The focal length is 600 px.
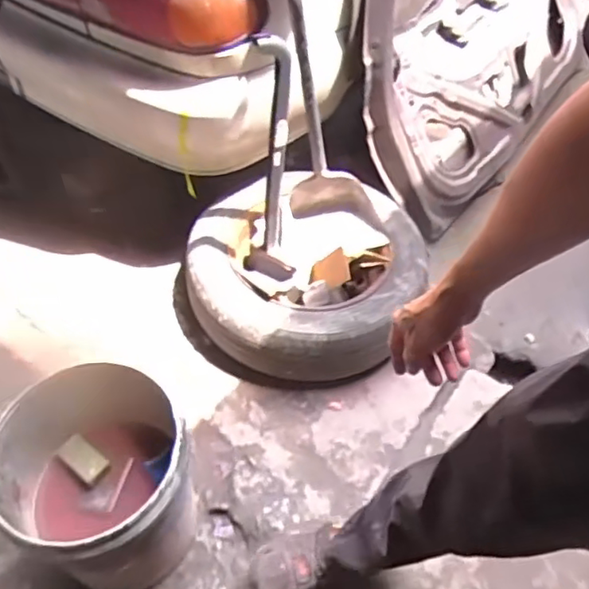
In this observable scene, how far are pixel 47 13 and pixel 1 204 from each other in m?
0.598

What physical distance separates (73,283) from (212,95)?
0.656 metres

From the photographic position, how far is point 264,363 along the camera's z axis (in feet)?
4.796

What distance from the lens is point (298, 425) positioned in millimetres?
1350

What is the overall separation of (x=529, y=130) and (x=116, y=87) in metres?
1.242

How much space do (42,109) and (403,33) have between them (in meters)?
0.989

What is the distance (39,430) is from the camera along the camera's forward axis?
1.093 metres

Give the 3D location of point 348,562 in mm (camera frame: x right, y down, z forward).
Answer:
(97, 482, 1103)

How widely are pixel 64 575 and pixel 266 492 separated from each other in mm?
392

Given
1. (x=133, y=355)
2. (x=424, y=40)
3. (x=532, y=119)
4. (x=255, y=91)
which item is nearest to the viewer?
(x=255, y=91)

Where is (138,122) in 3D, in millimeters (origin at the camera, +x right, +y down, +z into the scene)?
(-348, -384, 1337)

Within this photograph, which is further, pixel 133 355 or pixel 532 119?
pixel 532 119

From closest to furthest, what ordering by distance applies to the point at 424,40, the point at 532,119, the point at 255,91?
the point at 255,91 < the point at 424,40 < the point at 532,119

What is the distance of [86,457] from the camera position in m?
1.118

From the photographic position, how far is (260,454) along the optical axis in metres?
1.289

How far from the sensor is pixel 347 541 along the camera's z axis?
3.689ft

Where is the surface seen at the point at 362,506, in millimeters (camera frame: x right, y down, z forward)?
(137, 425, 1224)

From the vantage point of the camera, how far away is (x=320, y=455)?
1.312 metres

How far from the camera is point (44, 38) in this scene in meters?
1.351

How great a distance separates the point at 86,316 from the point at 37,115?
0.571 m

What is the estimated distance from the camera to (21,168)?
5.548 ft

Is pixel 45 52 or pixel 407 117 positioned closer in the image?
pixel 45 52

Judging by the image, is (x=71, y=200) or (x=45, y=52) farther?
(x=71, y=200)
